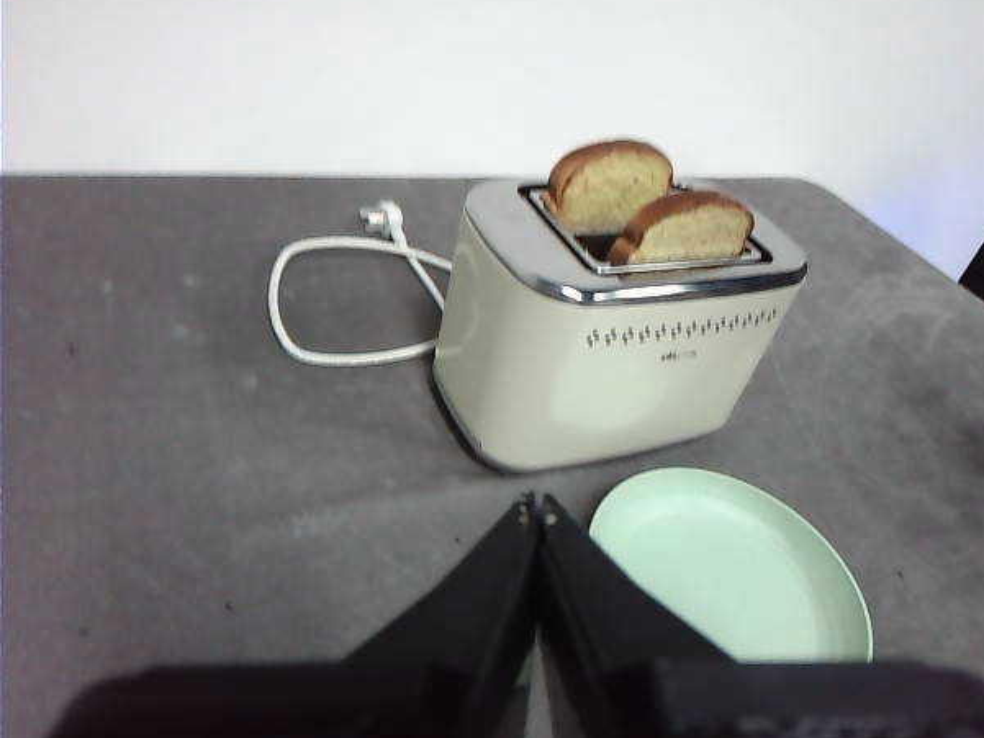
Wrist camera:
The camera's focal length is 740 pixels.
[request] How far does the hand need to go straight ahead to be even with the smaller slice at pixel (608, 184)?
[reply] approximately 42.7cm
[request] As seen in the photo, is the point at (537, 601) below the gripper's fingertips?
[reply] yes
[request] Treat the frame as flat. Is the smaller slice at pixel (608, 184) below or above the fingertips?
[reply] above
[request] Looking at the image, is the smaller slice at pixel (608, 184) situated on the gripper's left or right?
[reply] right
